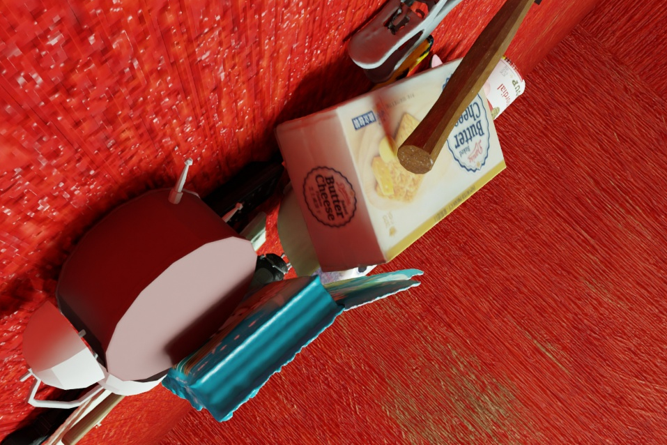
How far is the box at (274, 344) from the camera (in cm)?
45.8
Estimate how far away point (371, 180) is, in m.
0.448
